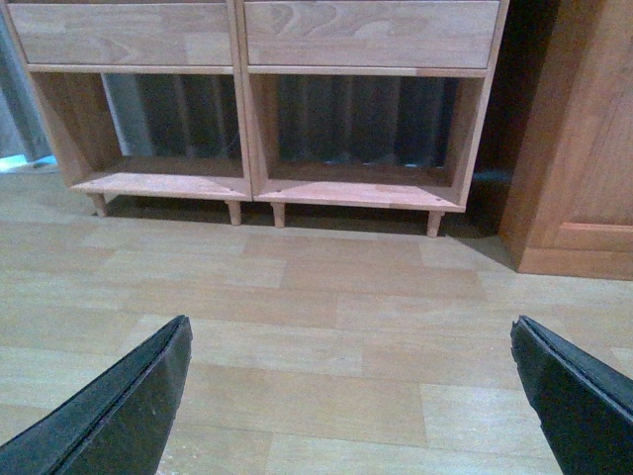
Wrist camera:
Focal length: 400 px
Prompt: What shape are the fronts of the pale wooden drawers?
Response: Rectangular

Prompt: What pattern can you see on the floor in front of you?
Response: The floor has a pattern of pale wood-look planks with thin seams between them.

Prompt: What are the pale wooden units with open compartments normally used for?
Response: Storing or displaying things

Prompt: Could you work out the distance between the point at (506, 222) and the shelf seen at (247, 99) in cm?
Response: 75 cm

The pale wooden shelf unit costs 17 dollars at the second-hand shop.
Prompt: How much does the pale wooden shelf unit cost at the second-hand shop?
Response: 17 dollars

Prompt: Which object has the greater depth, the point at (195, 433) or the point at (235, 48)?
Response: the point at (235, 48)

